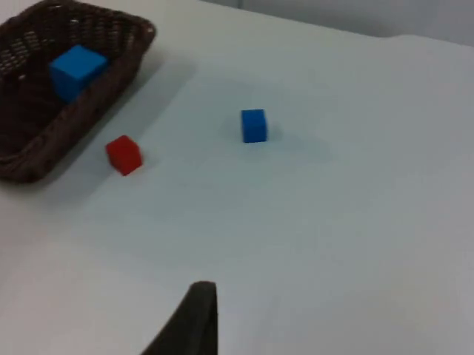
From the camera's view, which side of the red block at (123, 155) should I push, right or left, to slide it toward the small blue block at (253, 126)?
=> left
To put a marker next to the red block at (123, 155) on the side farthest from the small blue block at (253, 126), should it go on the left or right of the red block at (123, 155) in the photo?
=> left
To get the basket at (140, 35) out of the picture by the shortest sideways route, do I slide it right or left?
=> left
